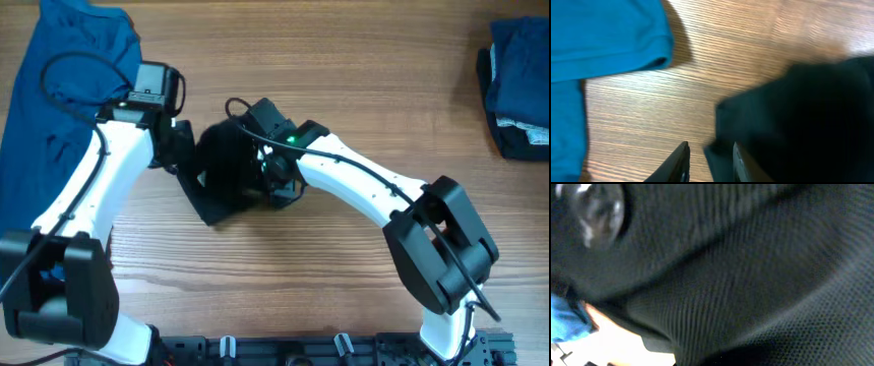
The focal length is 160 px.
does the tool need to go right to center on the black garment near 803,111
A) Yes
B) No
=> A
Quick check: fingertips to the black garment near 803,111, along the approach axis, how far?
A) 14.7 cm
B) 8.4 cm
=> B
